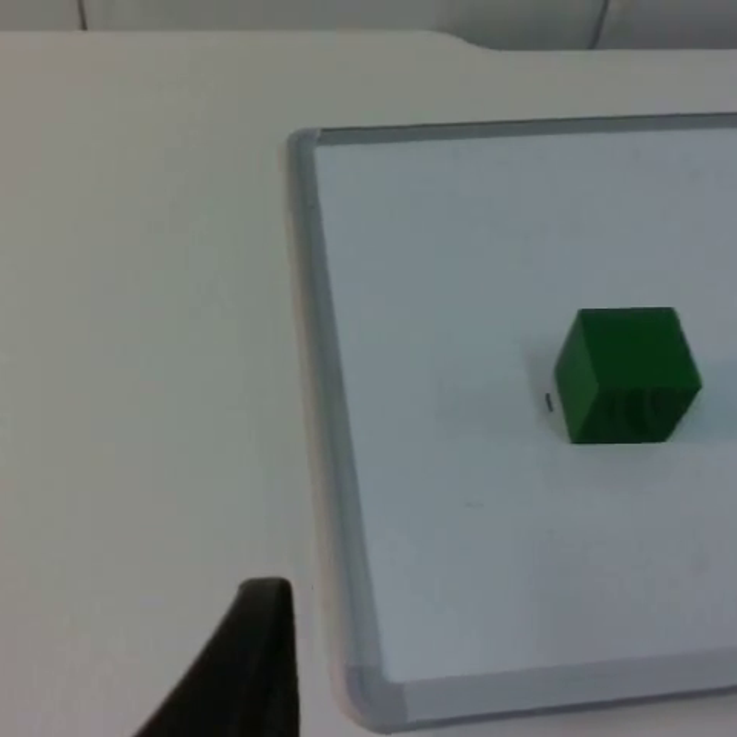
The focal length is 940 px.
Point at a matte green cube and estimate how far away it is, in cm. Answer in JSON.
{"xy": [627, 376], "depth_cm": 43.7}
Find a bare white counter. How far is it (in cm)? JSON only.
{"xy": [52, 353], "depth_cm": 50.0}
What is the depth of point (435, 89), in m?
0.668
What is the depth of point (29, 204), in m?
0.573
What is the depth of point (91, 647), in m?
0.402
